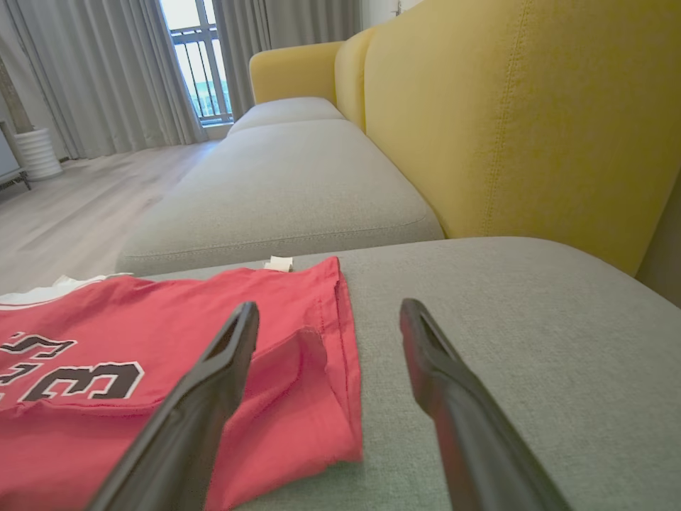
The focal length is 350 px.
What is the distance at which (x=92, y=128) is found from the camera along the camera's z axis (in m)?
3.268

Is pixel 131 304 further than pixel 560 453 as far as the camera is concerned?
Yes

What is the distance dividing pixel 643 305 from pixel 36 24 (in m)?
4.312

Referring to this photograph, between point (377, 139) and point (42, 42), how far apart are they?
3.526 metres

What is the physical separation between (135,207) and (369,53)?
138.0cm

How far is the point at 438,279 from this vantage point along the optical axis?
13.16 inches

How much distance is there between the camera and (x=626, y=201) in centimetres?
51.3

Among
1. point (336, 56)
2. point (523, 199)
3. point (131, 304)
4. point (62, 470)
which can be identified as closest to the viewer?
point (62, 470)

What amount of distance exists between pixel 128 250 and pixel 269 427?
0.482 meters

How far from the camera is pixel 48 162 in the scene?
8.752 feet

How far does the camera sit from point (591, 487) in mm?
161

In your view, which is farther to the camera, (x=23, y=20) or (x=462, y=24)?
(x=23, y=20)

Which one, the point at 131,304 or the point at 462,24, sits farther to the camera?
the point at 462,24

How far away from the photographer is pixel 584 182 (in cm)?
49.4

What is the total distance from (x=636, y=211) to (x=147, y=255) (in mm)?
739

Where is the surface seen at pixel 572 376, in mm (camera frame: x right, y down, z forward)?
(148, 77, 221)

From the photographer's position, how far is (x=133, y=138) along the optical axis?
3.362 meters

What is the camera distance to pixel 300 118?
1554 millimetres

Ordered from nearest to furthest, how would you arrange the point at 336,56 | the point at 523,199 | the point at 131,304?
1. the point at 131,304
2. the point at 523,199
3. the point at 336,56

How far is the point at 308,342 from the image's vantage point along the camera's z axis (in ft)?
0.690

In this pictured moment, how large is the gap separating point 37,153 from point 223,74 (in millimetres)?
1691

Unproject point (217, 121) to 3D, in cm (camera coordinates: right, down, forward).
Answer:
(-122.4, -133.0, 351.3)

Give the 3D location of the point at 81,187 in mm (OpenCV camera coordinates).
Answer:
(-1774, -467, 2329)
